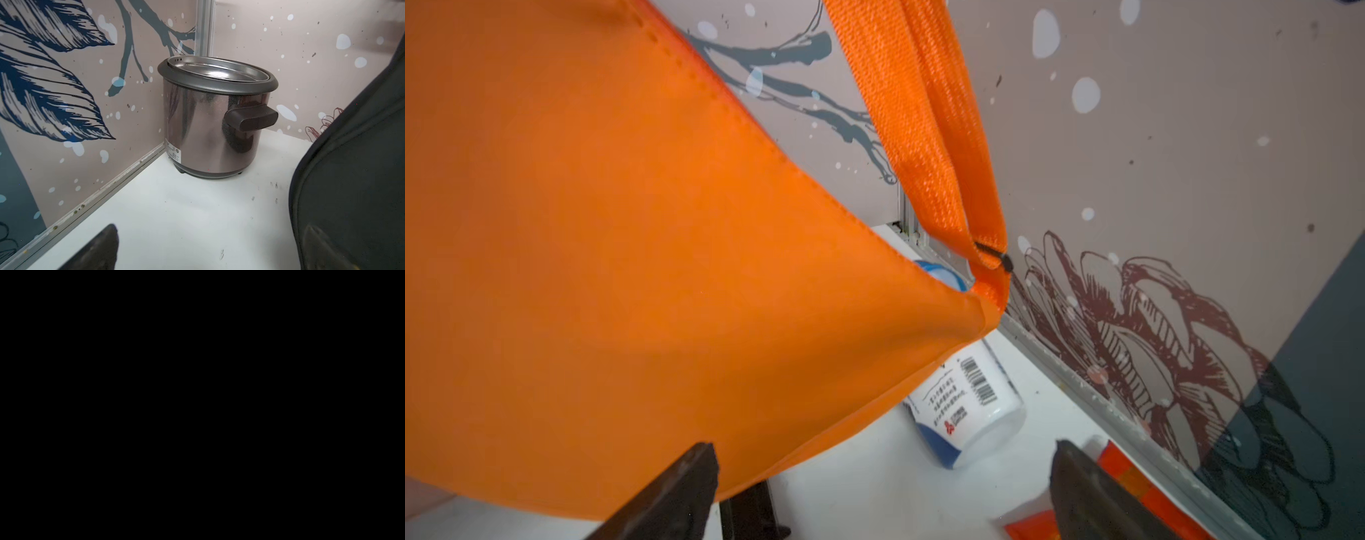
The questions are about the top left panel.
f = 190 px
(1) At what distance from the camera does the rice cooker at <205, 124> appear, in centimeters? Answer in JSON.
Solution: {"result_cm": 27.2}
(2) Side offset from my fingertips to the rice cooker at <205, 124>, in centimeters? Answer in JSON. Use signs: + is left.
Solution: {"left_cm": 0.7}
